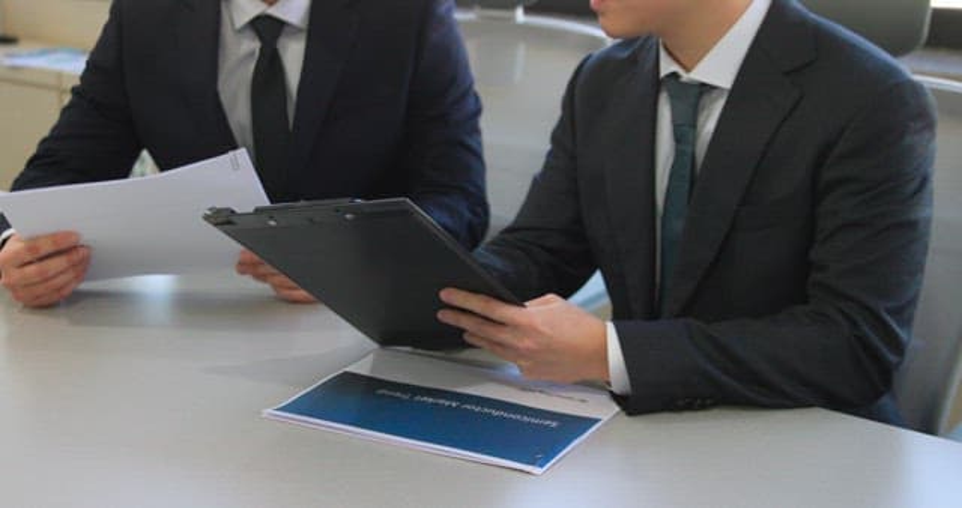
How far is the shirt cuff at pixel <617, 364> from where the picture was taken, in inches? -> 58.1 in
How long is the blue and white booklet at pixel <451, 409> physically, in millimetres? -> 298 mm
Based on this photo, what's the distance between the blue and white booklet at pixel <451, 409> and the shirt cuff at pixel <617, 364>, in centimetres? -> 14.9 cm
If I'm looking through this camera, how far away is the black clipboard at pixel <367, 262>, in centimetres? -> 147.1 cm
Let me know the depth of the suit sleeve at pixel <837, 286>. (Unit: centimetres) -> 151.6 cm
